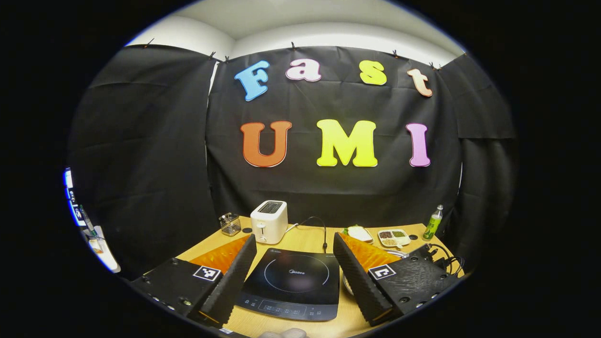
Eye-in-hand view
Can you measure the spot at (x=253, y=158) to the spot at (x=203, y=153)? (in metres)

Around 0.347 m.

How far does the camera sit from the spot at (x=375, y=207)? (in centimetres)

Around 77.4 cm.

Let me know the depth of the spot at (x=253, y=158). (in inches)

Around 33.6 in.

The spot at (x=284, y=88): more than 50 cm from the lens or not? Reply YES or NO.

YES.

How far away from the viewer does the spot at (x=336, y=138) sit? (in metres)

Around 0.798 m.

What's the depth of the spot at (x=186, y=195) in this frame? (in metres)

Around 0.699 m.

